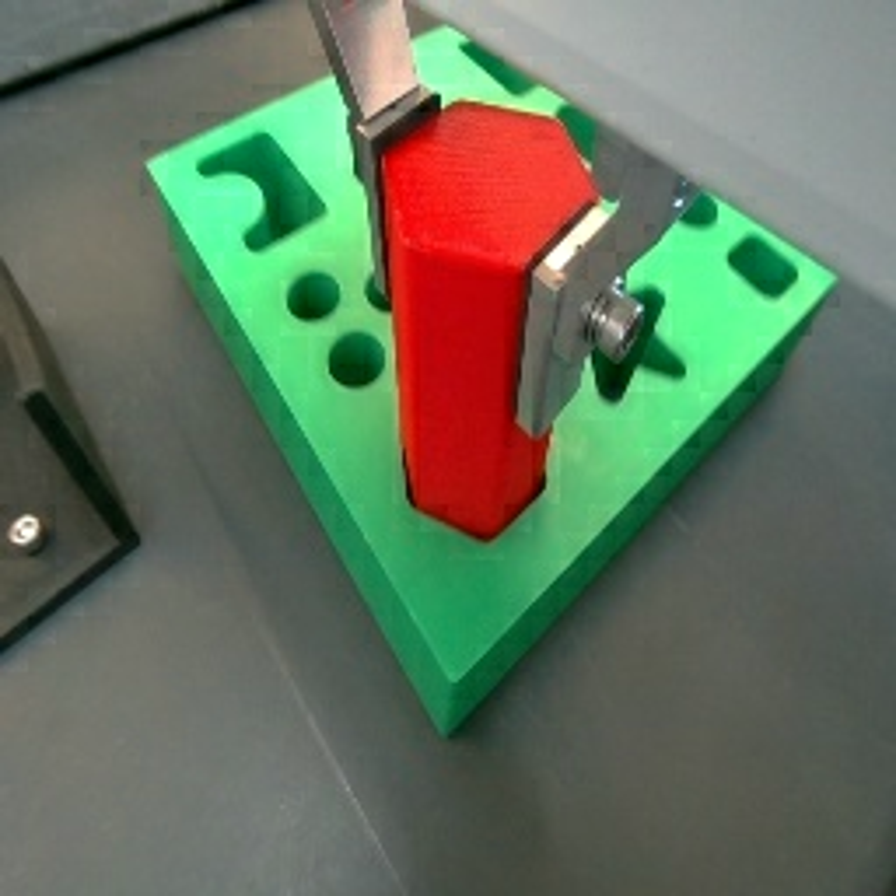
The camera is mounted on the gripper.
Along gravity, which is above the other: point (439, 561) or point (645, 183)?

It's point (645, 183).

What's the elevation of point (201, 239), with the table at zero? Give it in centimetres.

It's 4.9 cm up.

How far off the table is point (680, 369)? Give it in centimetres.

It's 4.4 cm up.

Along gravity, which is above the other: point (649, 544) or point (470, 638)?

It's point (470, 638).

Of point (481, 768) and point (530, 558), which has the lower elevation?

It's point (481, 768).

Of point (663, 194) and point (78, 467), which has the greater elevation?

Point (663, 194) is higher.

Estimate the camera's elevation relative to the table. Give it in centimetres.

It's 20.4 cm up.

